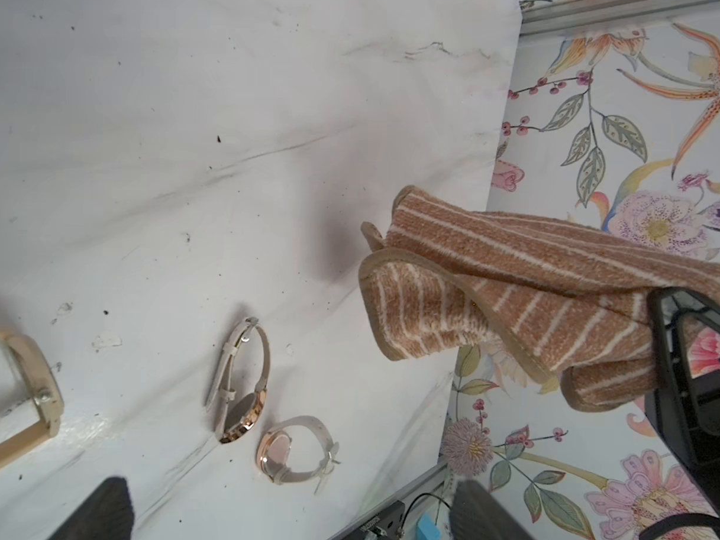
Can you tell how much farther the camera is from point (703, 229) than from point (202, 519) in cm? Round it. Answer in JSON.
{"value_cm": 39}
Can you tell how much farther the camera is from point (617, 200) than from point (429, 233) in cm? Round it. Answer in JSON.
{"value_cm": 45}
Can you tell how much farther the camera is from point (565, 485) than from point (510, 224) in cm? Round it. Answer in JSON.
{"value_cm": 41}
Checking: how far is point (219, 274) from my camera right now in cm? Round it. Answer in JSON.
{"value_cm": 22}
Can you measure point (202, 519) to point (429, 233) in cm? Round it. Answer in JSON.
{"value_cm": 21}
